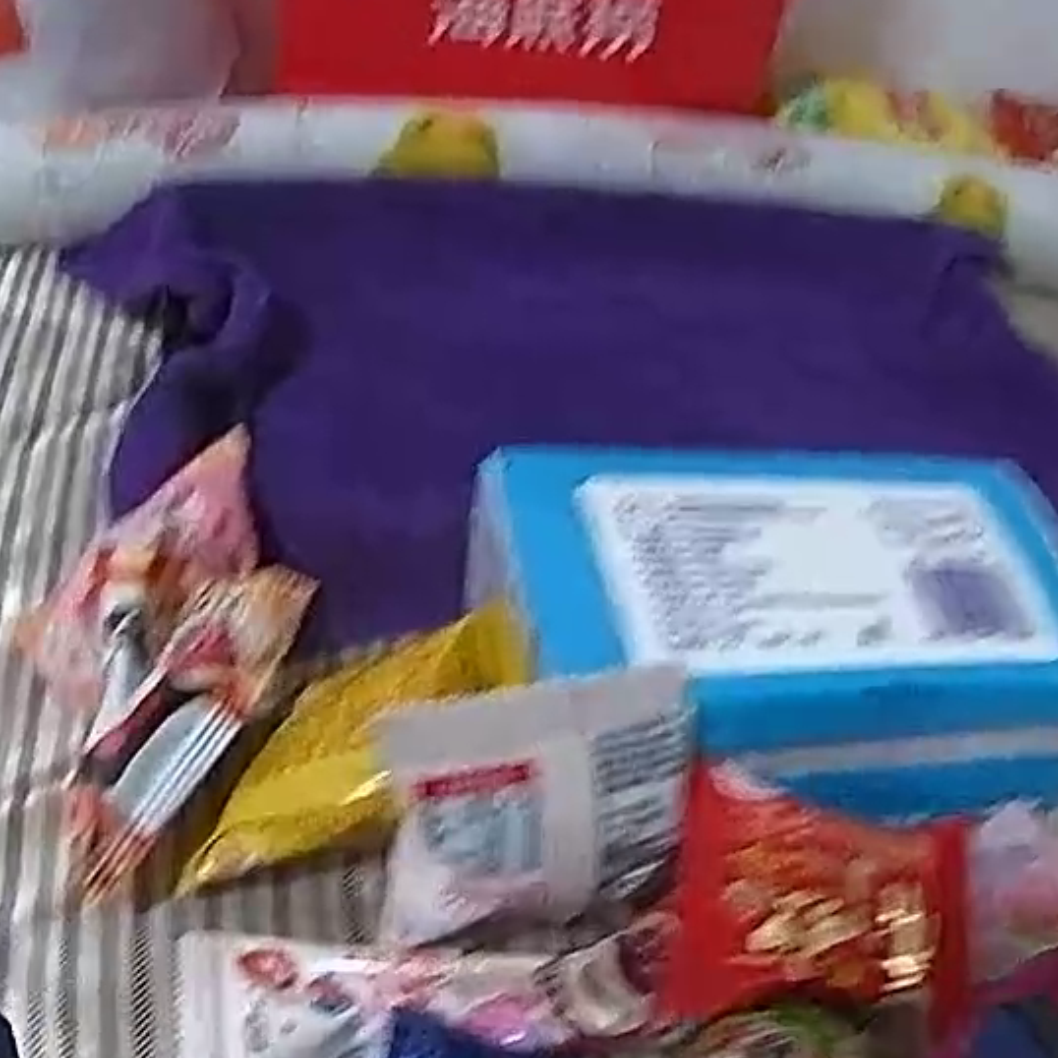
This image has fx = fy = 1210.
To slide the yellow packet located at x=313, y=789 away from the white packet located at x=541, y=797, which way do I push it, right or left, from the camera's view?
Answer: Left.
Starting at the yellow packet located at x=313, y=789 in the picture, which horizontal direction leads toward the white packet located at x=541, y=797, left or right?
Answer: Right.
